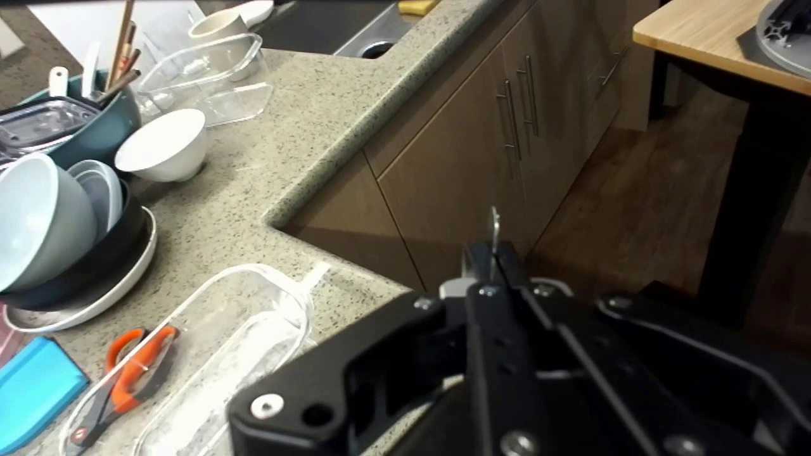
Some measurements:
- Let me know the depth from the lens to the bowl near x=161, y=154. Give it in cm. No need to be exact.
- 60 centimeters
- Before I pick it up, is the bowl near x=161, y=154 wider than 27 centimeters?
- No
